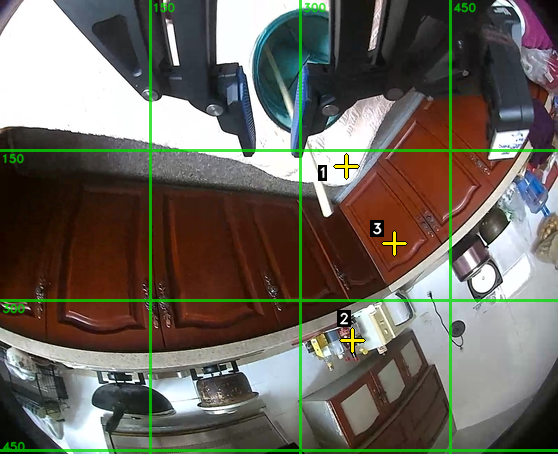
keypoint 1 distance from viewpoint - 41 cm
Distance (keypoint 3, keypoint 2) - 65 cm
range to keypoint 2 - 106 cm
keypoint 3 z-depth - 111 cm
